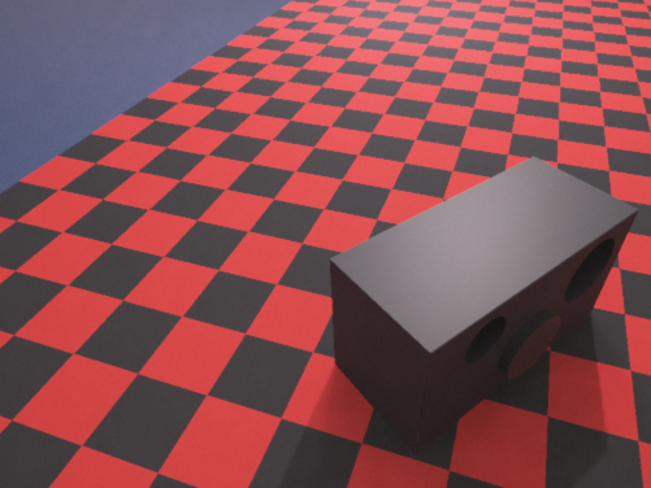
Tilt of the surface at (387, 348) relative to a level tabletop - 90 degrees
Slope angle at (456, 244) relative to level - 0 degrees
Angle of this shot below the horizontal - 41 degrees
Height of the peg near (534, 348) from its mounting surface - 0.6 centimeters
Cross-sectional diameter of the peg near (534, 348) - 4.2 centimeters
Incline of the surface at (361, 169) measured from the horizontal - 0 degrees
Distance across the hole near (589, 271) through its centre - 4.2 centimeters
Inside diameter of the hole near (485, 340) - 2.7 centimeters
